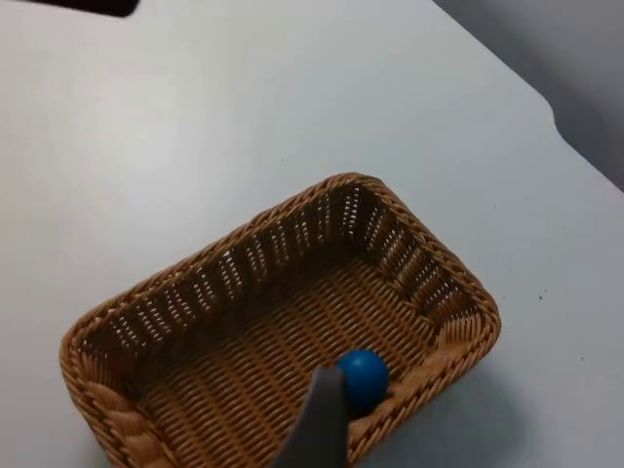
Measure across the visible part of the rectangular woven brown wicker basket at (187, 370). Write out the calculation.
Actual size: about 29.6 cm
Opposite edges: (106, 452), (452, 254)
Size in pixels = sqrt((452 - 106)^2 + (452 - 254)^2) = 399 px
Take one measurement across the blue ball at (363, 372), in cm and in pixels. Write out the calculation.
Actual size: about 4.4 cm
Opposite edges: (358, 350), (373, 408)
Size in pixels = sqrt((373 - 358)^2 + (408 - 350)^2) = 60 px
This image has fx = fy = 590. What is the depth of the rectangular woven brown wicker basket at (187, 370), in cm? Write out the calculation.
Depth = focal length * actual size / size in pixels = 590 * 29.6 / 399 = 43.8 cm
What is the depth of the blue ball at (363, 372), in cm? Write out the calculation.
Depth = focal length * actual size / size in pixels = 590 * 4.4 / 60 = 43.3 cm
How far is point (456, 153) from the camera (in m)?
0.638
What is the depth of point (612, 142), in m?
0.687
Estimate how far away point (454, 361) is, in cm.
44.3
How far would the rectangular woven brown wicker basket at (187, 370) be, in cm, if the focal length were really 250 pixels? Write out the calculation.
Depth = focal length * actual size / size in pixels = 250 * 29.6 / 399 = 18.5 cm
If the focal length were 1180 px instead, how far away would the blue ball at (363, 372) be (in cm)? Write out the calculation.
Depth = focal length * actual size / size in pixels = 1180 * 4.4 / 60 = 86.5 cm
